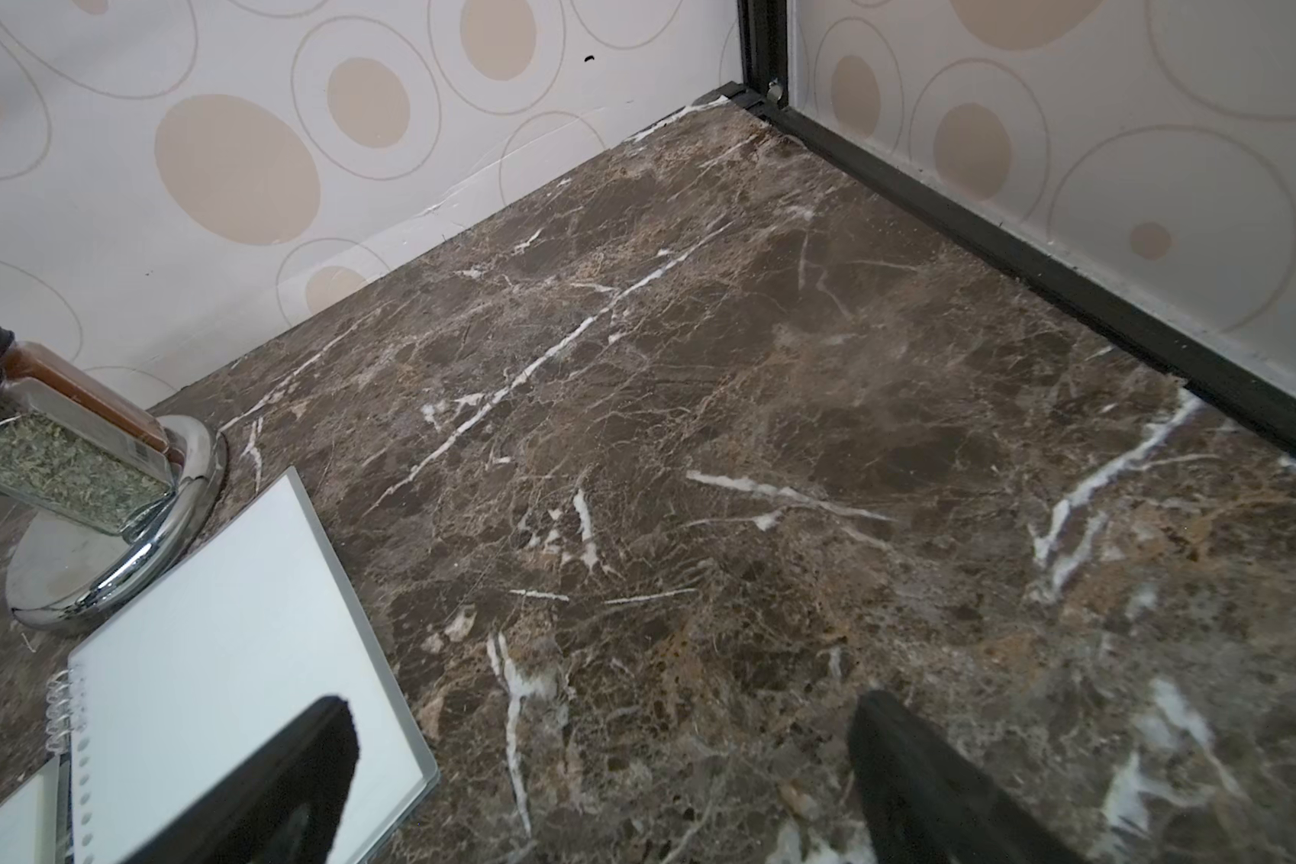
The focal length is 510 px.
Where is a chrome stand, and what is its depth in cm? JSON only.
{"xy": [79, 572], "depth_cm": 31.3}
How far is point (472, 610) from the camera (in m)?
0.237
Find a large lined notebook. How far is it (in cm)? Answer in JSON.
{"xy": [246, 635], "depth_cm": 26.4}
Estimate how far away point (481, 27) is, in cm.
38.6
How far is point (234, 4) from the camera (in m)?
0.335
